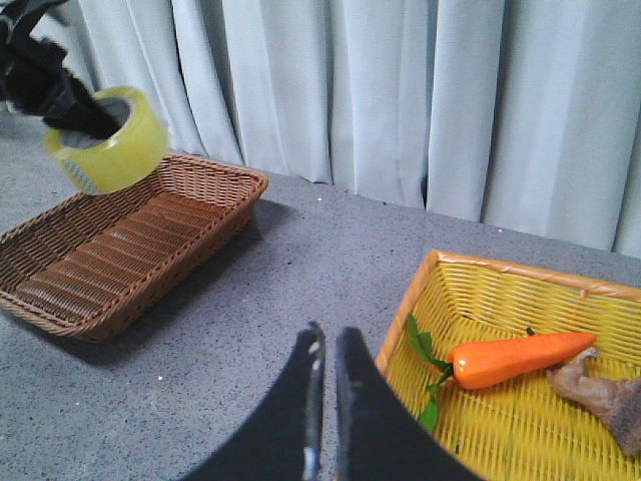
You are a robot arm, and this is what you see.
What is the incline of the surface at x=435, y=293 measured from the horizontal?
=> approx. 60 degrees
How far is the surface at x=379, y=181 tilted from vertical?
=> approx. 10 degrees
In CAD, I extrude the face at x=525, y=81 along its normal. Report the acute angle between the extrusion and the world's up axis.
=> approx. 88 degrees
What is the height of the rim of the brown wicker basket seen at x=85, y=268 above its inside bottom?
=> approx. 0.06 m
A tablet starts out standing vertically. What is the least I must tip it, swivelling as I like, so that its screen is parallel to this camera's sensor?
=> approx. 37 degrees
